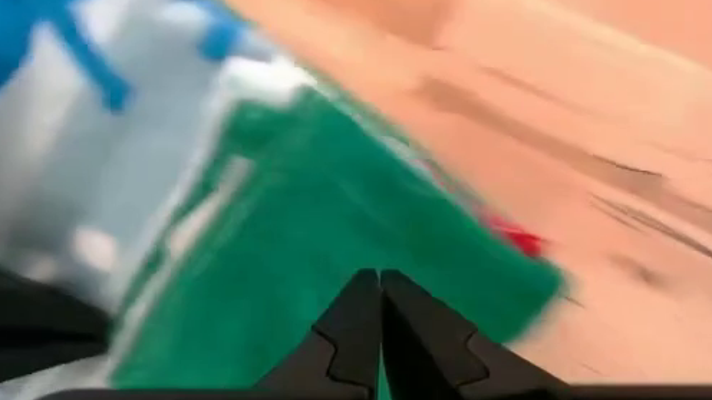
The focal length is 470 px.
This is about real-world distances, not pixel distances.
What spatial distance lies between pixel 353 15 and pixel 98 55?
3.56 inches

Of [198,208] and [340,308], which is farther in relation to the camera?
[198,208]

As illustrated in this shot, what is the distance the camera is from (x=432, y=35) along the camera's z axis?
0.157 m

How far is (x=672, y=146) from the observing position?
0.486ft

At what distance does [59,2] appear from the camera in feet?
0.537

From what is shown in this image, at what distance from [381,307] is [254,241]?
8.4cm

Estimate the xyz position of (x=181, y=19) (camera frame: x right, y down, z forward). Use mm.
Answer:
(-60, -62, 158)

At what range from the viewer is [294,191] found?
0.149 m

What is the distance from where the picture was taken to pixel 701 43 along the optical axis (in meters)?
0.147

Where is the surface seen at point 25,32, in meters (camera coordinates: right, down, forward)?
(-0.119, -0.060, 0.164)

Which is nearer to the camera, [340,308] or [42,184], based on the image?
[340,308]

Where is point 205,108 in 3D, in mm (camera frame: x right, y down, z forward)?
(-50, -31, 155)

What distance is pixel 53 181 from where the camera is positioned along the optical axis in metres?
0.162

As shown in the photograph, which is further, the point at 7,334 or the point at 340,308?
the point at 7,334

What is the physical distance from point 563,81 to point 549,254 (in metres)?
0.056

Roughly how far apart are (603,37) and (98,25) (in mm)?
170

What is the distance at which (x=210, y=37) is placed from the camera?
0.518ft

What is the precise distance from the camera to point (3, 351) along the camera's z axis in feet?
0.480

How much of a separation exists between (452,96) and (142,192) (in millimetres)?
111

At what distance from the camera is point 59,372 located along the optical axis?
6.56 inches

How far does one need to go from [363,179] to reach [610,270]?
0.085 meters
